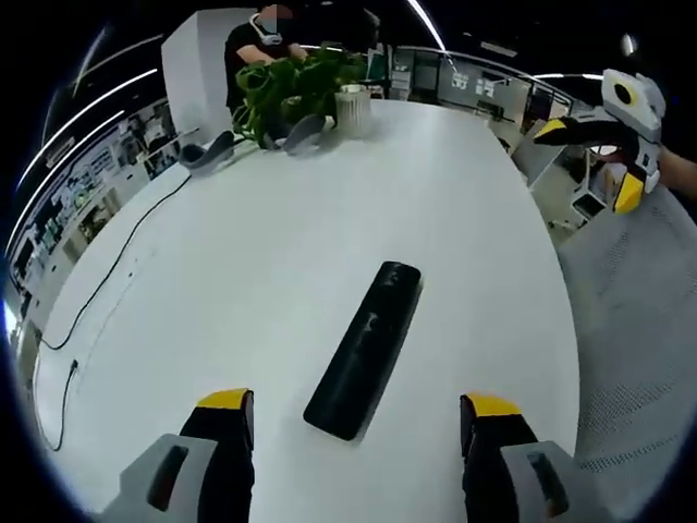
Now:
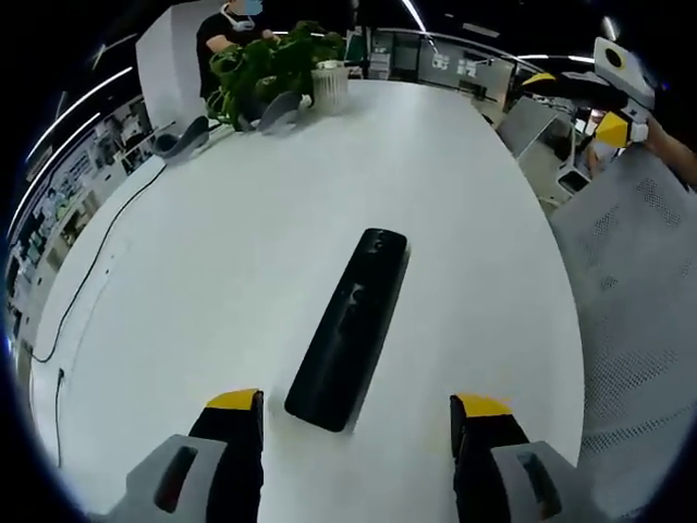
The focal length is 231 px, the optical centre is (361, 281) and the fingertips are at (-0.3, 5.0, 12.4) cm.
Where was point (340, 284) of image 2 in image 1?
[359, 312]
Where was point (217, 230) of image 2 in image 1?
[243, 248]
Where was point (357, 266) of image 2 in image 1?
[374, 297]
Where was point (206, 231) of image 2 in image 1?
[232, 248]
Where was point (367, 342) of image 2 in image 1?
[381, 364]
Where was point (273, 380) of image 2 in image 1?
[294, 391]
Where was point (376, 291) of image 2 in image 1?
[390, 319]
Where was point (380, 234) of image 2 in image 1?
[397, 268]
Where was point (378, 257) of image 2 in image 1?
[393, 289]
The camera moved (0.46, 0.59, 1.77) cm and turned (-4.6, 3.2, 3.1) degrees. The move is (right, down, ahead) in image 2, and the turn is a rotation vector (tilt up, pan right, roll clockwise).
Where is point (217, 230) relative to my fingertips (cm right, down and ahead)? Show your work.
Same point in image 1: (243, 248)
Lens distortion: too large to triangulate
Depth by eye ≈ 21.3 cm
Right of the camera ≈ -15.8 cm
Down from the camera ≈ -5.7 cm
From the fingertips = (right, down, depth) − fingertips = (-15.8, -5.7, 21.3) − (-0.3, 5.0, 12.4) = (-15.5, -10.7, 8.9) cm
Would the fingertips close on that exact spot? no
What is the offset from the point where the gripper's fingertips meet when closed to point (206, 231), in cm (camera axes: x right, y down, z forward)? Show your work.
Same point in image 1: (232, 248)
Lens distortion: too large to triangulate
Depth by eye ≈ 21.3 cm
Right of the camera ≈ -17.5 cm
Down from the camera ≈ -5.7 cm
From the fingertips = (right, down, depth) − fingertips = (-17.5, -5.7, 21.3) − (-0.3, 5.0, 12.4) = (-17.2, -10.7, 8.9) cm
Would the fingertips close on that exact spot? no
